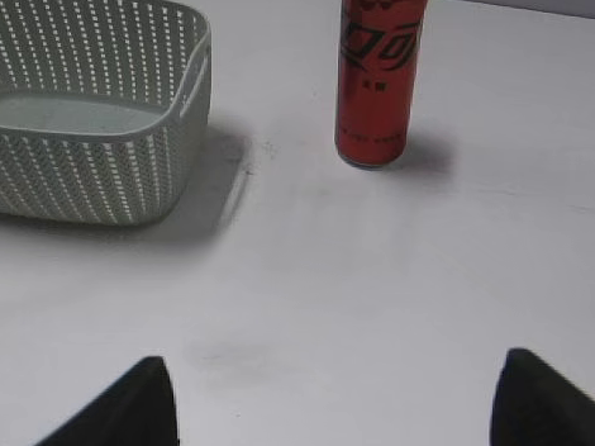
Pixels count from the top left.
If we only count the gripper's forward direction, how far is the basket at pixel 120,56 from the fingertips?

Still 40.2 cm.

What planar move lines the claw up with the basket at pixel 120,56, no forward motion?

The offset is 15.6 cm left and 2.7 cm up.

